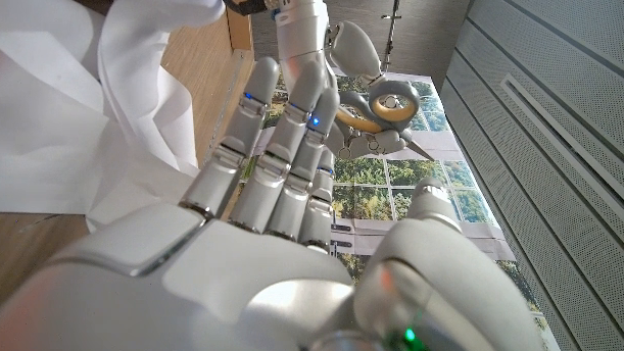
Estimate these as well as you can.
What distance separates point (x=181, y=164) from the camera (millimetres)?
~302 millimeters
Report the depth value at point (x=145, y=49). Use millimetres.
~224 millimeters
How much distance separates the camera from point (x=370, y=2) (millimetres)?
~1708 millimeters
Identify the one closer to the camera: point (x=361, y=73) or point (x=554, y=46).
point (x=361, y=73)
What's the camera depth reading for point (x=137, y=79) (millimetres)?
~227 millimeters
Q: distance between point (x=181, y=164) and point (x=137, y=79) (millimetres)?
~106 millimeters
how far point (x=370, y=2) from point (x=525, y=211)
Use millimetres.
~1644 millimeters
What distance separates point (x=145, y=49) from point (x=361, y=73) (millimetres)?
~218 millimeters
